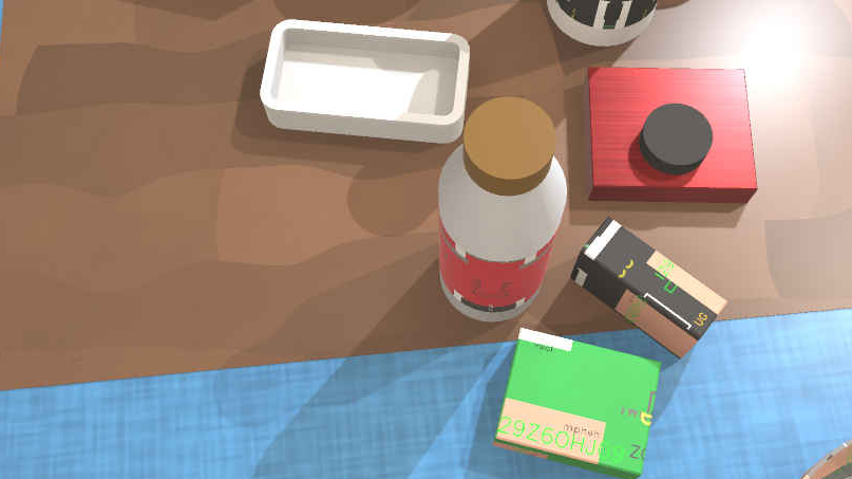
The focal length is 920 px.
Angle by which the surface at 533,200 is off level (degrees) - 68°
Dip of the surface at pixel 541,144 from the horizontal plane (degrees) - 0°
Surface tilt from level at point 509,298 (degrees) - 90°
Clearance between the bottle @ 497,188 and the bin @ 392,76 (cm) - 4.5 cm
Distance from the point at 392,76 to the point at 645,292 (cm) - 16.6 cm
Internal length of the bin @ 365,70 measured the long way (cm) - 8.7 cm
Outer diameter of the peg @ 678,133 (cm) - 3.2 cm
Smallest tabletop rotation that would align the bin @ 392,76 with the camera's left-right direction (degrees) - 6°
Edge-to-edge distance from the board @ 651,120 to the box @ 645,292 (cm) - 2.3 cm
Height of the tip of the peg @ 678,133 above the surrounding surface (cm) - 1.0 cm
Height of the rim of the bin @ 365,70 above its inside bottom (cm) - 1.4 cm
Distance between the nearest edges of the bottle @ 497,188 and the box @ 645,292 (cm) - 1.2 cm
